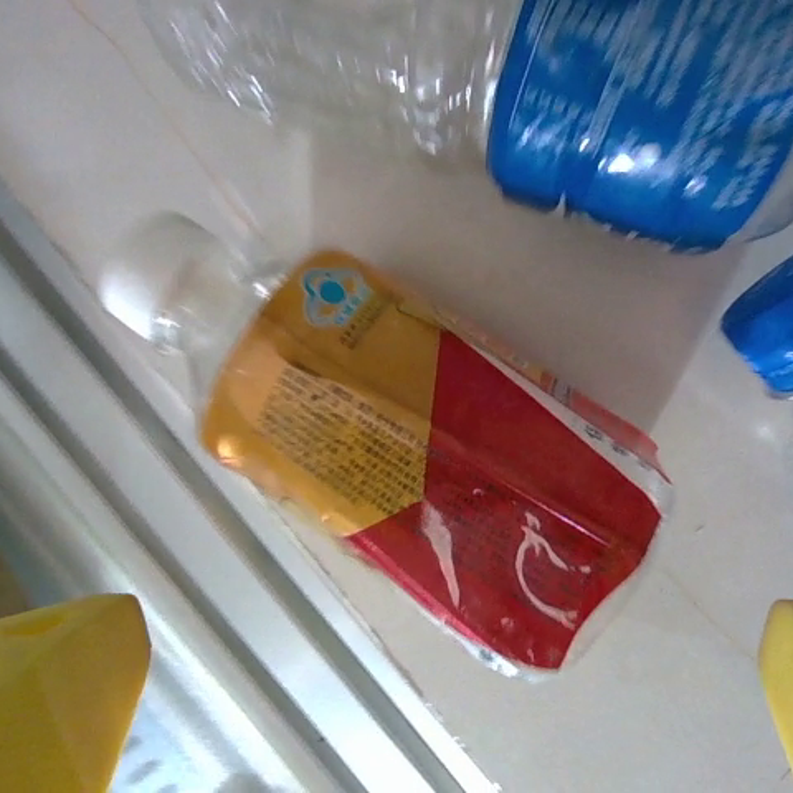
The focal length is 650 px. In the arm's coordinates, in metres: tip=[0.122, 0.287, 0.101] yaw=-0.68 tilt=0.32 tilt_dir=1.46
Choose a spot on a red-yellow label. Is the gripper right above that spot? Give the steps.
Red-yellow label: pixel (418, 463)
Going straight down, the gripper lands at: (483, 542)
Offset right in the picture ≈ -0.013 m
Offset up in the picture ≈ 0.015 m
Picture right, in the arm's axes = (cos(yaw), sin(yaw)) = (cos(-0.68), sin(-0.68)) = (0.778, -0.629)
Picture up, in the arm's axes = (-sin(yaw), cos(yaw)) = (0.629, 0.778)
Move = offset right · picture right + offset up · picture up = -0.013 · (0.778, -0.629) + 0.015 · (0.629, 0.778) = (-0.001, 0.020) m
Target = tip + move = (0.122, 0.287) + (-0.001, 0.020) = (0.121, 0.307) m
Length of the move = √((-0.001)² + 0.020²) = 0.02002 m
Lined up (within 0.02 m)? 0.02002 ≥ 0.02, so no
